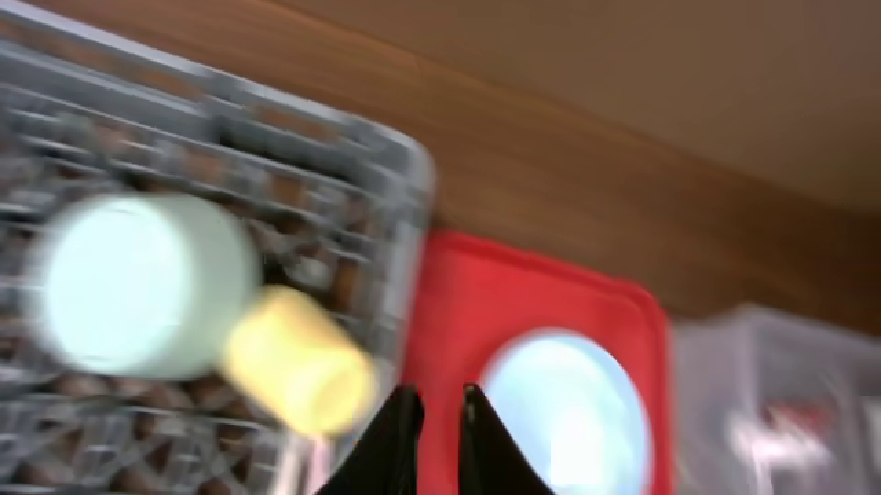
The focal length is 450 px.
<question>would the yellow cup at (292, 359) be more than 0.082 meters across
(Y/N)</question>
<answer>N</answer>
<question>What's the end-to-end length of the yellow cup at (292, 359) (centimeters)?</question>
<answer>Somewhere around 9.4 centimeters.</answer>
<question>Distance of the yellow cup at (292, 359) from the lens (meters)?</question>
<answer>Maybe 0.250 meters.</answer>
